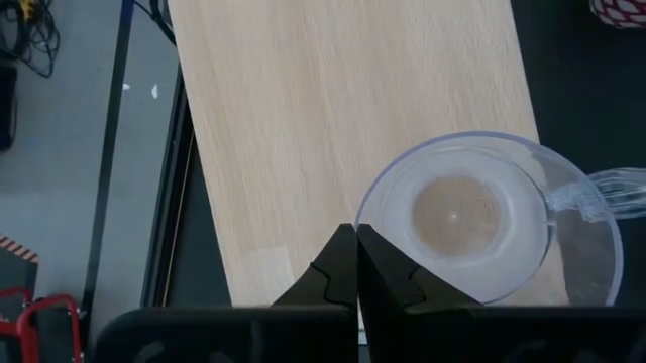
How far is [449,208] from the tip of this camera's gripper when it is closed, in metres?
0.074

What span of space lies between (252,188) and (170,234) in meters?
0.265

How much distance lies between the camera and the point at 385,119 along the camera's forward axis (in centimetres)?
17.4

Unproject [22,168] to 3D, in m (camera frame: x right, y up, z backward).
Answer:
(-1.614, 0.084, -1.723)

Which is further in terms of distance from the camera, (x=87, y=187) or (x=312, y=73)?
(x=87, y=187)

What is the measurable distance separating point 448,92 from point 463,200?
0.179 ft

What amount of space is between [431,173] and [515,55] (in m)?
0.067

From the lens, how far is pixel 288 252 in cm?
19.7

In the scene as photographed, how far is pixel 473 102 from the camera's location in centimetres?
16.0

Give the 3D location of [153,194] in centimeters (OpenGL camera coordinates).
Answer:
(-77.1, -4.3, -146.2)

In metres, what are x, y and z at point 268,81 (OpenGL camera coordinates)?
(-0.033, 0.061, -0.193)

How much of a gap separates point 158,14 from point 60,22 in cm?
92.3

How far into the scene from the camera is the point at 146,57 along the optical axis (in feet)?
4.644

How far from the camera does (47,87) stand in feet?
5.314

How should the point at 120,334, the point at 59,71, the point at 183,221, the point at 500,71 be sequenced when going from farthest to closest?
1. the point at 59,71
2. the point at 183,221
3. the point at 500,71
4. the point at 120,334

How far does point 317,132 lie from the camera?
0.186 m

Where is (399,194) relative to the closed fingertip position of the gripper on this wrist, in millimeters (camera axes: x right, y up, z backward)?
(27, 14, -57)

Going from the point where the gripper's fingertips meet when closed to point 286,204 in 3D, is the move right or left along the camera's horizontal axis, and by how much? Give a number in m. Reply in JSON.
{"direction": "left", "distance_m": 0.033}

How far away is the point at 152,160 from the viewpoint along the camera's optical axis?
144.6 centimetres

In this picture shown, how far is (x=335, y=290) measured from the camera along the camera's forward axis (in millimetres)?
64

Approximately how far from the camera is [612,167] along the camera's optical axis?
0.869ft

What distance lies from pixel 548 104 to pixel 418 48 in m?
0.180

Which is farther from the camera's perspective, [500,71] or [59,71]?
[59,71]

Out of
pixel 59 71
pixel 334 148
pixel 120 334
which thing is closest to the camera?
pixel 120 334

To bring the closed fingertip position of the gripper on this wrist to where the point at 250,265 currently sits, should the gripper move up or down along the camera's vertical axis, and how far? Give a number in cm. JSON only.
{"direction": "down", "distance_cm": 3.2}

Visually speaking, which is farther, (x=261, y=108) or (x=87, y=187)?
(x=87, y=187)

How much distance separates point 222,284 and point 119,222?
142.2cm
